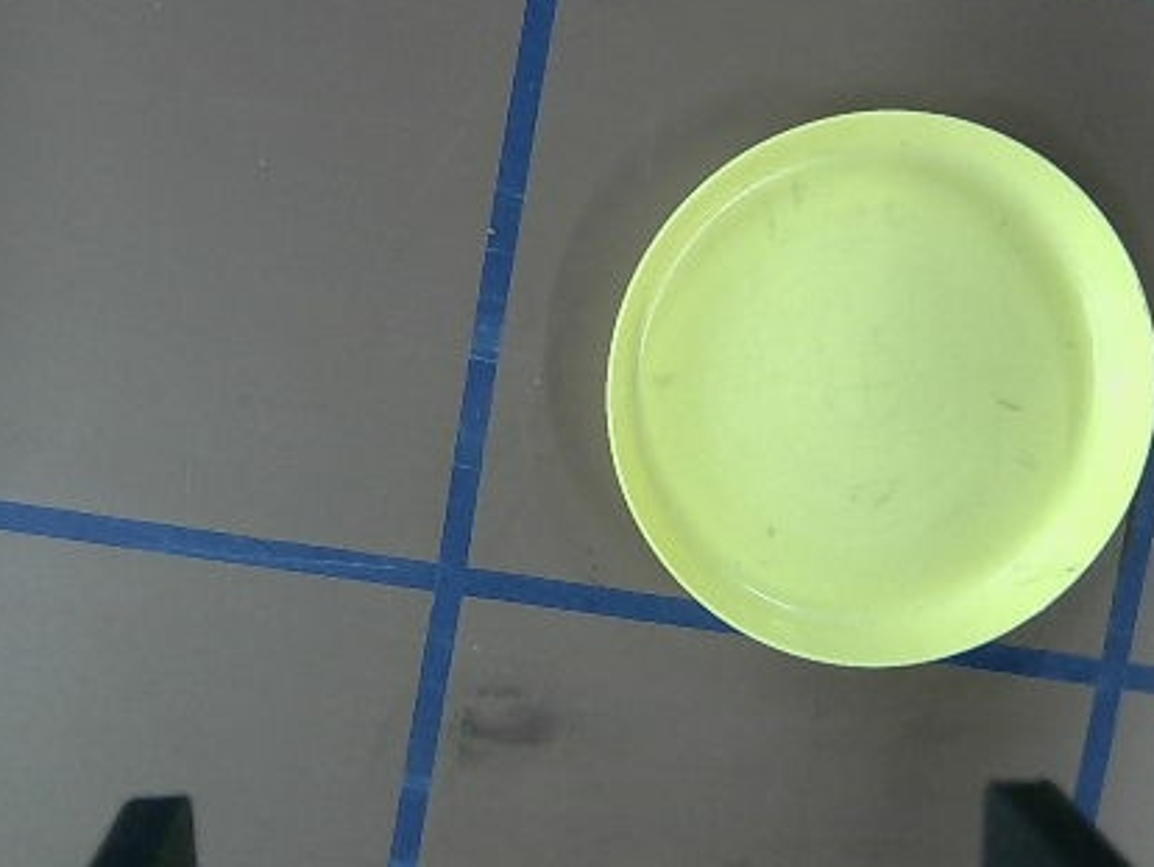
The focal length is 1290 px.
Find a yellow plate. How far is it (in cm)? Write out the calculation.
Pixel: (879, 386)
Opposite edges: (882, 112), (882, 667)
Apparent size = 667 - 112 = 555 px
Real size ≈ 18.6 cm
Distance = focal length * real size / apparent size = 1290 * 18.6 / 555 = 43.2 cm
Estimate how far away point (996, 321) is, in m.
0.438
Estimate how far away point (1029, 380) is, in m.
0.441
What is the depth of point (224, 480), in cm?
43.5
